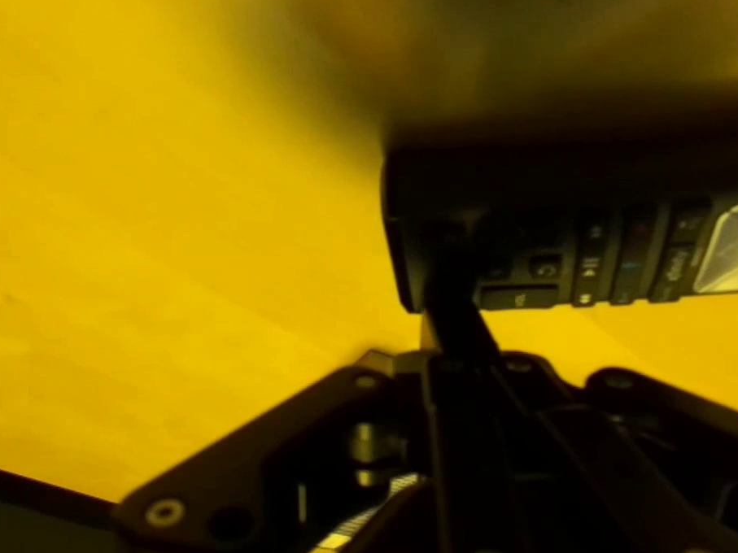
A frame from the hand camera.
Operator: Say the depth of point [239, 400].
Robot: 0.271 m
Operator: Identify whichever of point [640, 250] and point [676, 375] lies farther from the camera.
Robot: point [676, 375]
Operator: I want to know how far point [216, 341] is from the camera.
Robot: 0.234 m
Operator: Which of point [187, 207] or point [106, 357] is the shorter distance from the camera?
Robot: point [187, 207]
Operator: Range to point [4, 431]?
Robot: 0.313 m
